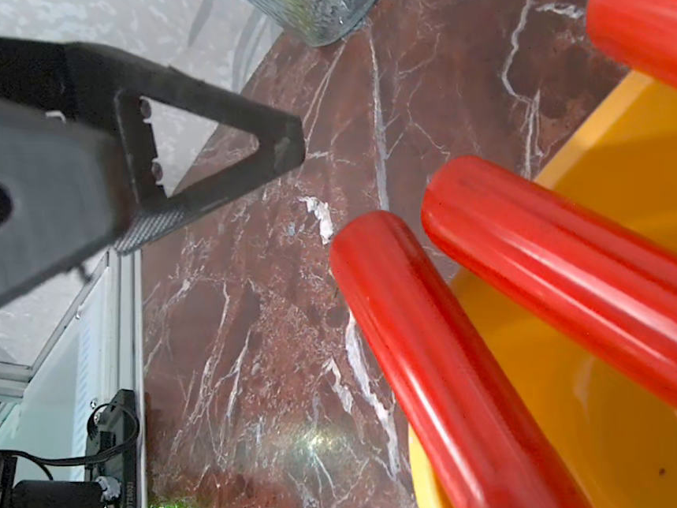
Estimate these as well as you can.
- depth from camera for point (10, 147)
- Point (10, 147) sits about 89 millimetres away.
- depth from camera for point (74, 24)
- Point (74, 24) sits about 515 millimetres away.
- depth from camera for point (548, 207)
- Point (548, 207) sits about 115 millimetres away.
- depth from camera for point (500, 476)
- Point (500, 476) sits about 105 millimetres away.
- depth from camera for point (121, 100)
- Point (121, 100) sits about 198 millimetres away.
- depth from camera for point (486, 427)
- Point (486, 427) sits about 111 millimetres away.
